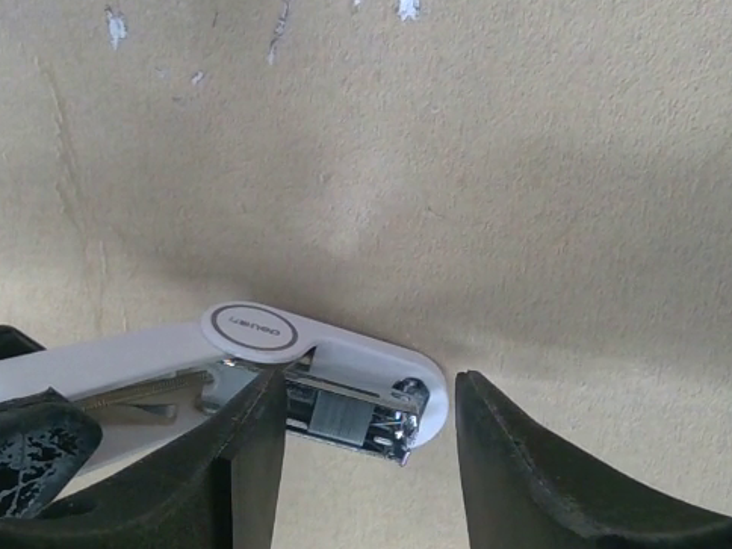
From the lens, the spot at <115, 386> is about 123 millimeters away.
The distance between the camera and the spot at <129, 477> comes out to 86 millimeters.
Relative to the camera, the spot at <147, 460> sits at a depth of 92 millimeters.
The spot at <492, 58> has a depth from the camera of 142 millimeters.
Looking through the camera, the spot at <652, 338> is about 156 millimeters away.
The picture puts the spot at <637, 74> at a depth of 136 millimeters.
